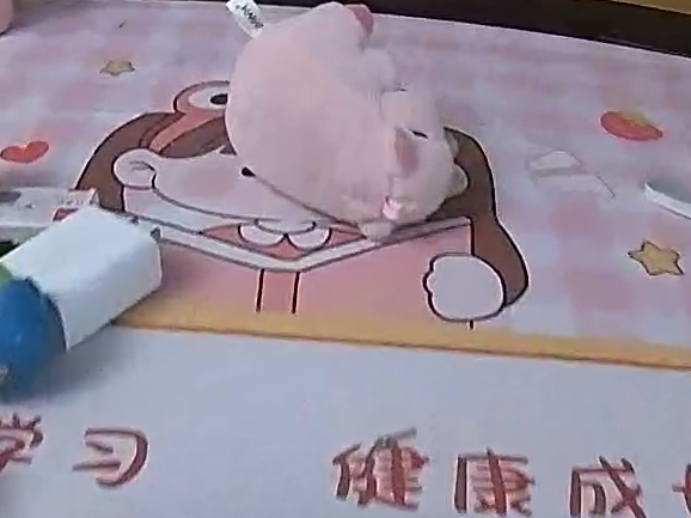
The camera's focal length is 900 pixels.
1. From the camera's view, does putting your hand on the right side of the blue cap located at [12, 340] and pushing move the blue cap located at [12, 340] toward the pink plush? Answer in JSON.
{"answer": "no"}
2. If the picture were mirrored top-to-bottom, would the pink plush then sit nearer the top edge than the blue cap located at [12, 340]? Answer in JSON.
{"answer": "no"}
3. Hauling the pink plush over to the blue cap located at [12, 340], which side of the pink plush is the trailing side, left or right? Answer in JSON.
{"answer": "right"}
